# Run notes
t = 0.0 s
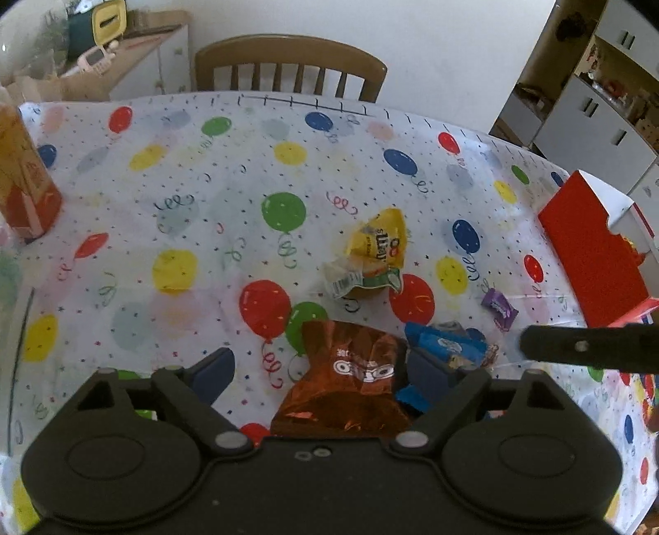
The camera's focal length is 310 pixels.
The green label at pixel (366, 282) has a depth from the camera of 22.3 cm.
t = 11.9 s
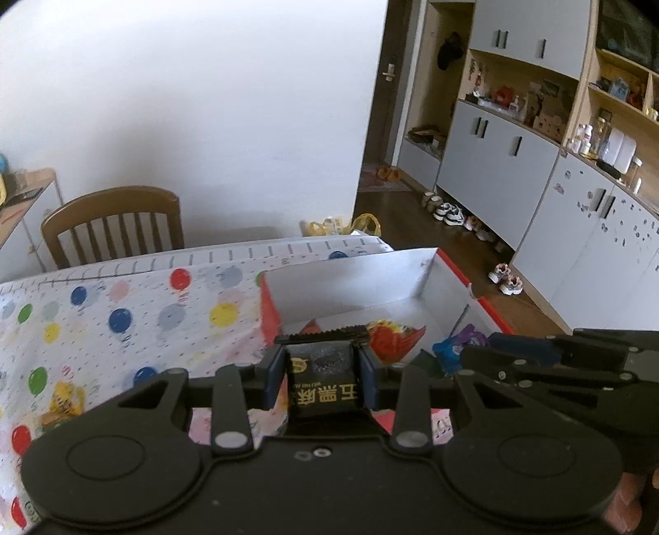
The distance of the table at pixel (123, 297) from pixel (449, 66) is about 310.8 cm.
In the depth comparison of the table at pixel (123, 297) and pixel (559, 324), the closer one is the table at pixel (123, 297).
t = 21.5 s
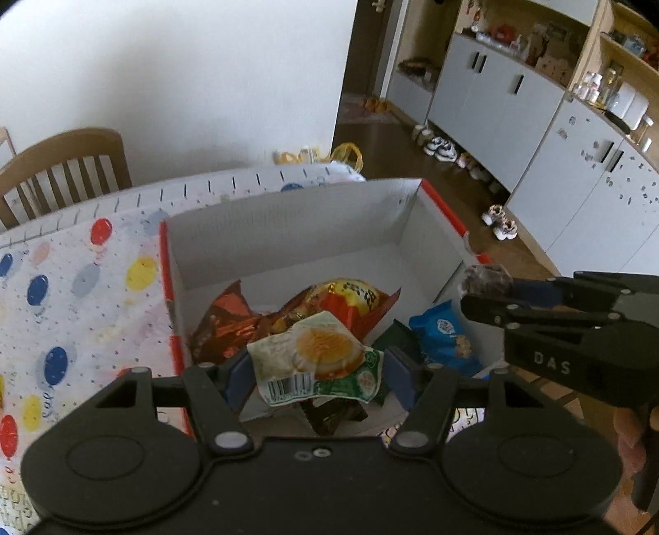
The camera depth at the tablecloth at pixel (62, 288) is 28.8 cm.
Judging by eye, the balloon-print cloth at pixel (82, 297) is 28.8 cm from the camera.
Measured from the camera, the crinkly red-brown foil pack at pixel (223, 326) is 21.0 cm away.
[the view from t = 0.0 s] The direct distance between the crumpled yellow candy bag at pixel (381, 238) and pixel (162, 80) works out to 75.0 cm.
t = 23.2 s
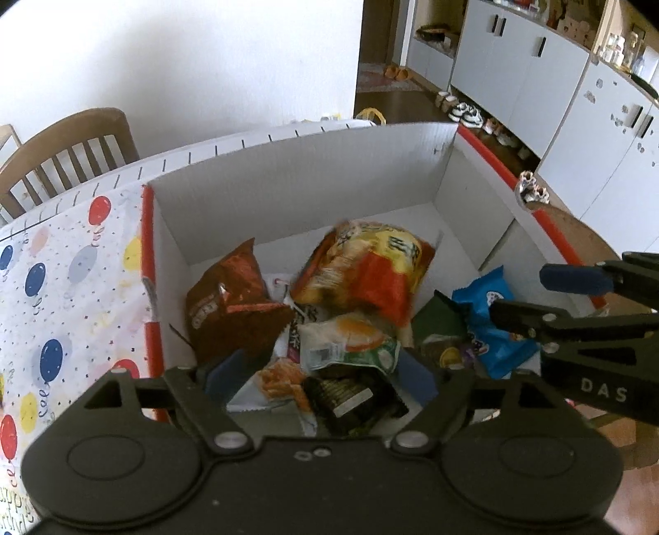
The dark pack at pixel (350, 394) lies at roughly 17.8 cm from the camera.
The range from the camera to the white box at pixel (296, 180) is 24.2 cm.
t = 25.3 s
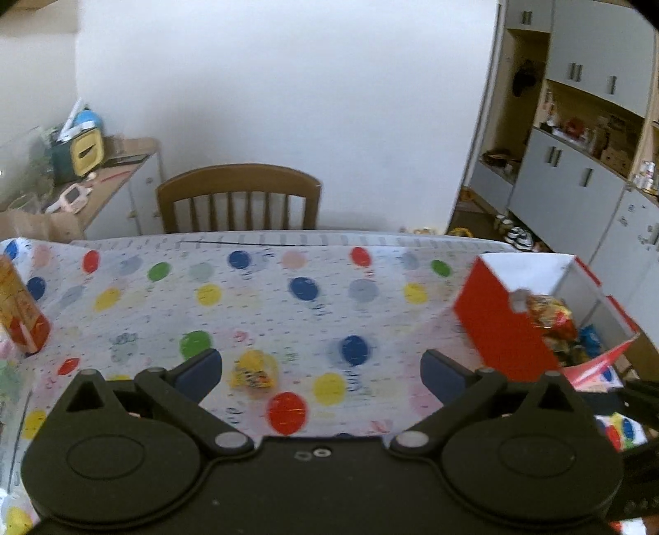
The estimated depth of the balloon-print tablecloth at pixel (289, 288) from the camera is 45.9 cm.
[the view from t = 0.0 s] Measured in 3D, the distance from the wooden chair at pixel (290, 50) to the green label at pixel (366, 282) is 64.1 cm.
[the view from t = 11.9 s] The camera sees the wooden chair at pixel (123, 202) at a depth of 67.6 cm.
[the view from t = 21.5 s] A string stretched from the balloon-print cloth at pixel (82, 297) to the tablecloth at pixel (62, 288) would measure 4.5 cm.
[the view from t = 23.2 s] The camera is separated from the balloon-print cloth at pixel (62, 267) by 27.0 cm.
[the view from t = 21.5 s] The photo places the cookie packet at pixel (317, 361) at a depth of 13.6 cm.
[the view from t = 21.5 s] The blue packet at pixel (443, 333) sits 27.6 cm from the camera.
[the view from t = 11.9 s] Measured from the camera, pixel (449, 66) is 220.0 cm away.
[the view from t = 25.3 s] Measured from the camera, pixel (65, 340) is 32.0 cm away.
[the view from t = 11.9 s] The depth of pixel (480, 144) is 186.6 cm.
